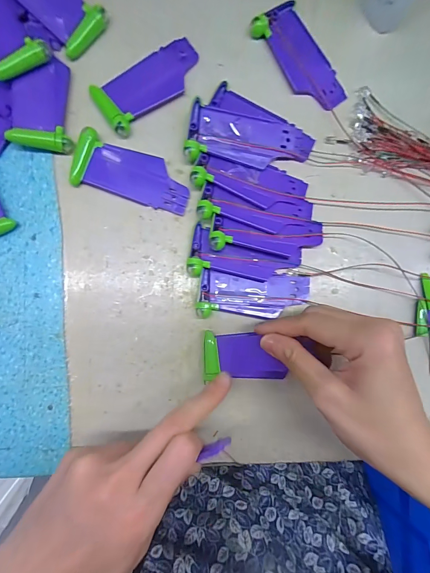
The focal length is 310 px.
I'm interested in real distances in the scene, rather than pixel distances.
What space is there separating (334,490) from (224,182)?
13.45 inches

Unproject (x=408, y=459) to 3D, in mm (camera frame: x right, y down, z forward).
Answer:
(108, 97, 166)

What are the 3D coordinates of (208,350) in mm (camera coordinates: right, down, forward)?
(-5, 50, 236)

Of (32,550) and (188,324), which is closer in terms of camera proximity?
(32,550)

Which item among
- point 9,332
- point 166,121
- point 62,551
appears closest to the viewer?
point 62,551

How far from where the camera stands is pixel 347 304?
0.259 meters

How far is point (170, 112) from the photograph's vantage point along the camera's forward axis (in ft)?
0.850

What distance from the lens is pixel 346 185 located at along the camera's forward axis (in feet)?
0.868

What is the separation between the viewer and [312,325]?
0.195 m

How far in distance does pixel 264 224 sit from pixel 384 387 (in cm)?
14.4

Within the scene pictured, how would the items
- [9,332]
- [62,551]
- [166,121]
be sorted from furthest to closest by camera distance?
1. [166,121]
2. [9,332]
3. [62,551]

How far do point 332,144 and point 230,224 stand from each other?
0.365 ft

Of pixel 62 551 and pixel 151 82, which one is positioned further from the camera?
pixel 151 82

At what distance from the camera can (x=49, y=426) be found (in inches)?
9.03

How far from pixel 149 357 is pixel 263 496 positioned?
0.219 meters

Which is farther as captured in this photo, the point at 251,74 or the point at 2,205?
the point at 251,74

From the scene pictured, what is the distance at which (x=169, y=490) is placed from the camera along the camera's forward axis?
157 millimetres

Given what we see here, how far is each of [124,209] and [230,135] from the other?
0.101 m

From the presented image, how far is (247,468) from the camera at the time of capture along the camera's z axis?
0.358 m

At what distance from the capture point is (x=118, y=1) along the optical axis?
0.258 meters

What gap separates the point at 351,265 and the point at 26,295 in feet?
0.859

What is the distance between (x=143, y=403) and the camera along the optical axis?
0.239m

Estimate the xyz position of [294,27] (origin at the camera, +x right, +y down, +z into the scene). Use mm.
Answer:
(64, -208, 264)
